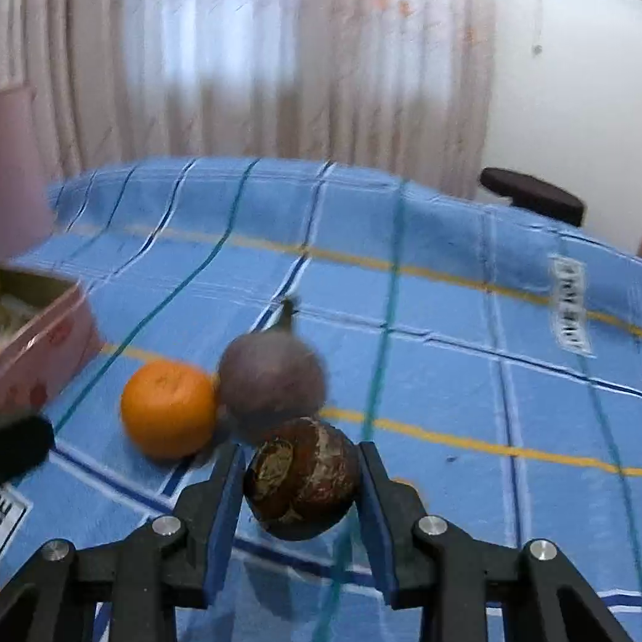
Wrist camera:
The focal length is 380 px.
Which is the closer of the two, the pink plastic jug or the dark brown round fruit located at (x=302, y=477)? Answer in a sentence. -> Of the pink plastic jug and the dark brown round fruit located at (x=302, y=477), nearest the camera position is the dark brown round fruit.
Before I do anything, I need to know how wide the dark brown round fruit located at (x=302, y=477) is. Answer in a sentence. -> The true width of the dark brown round fruit located at (x=302, y=477) is 35 mm.
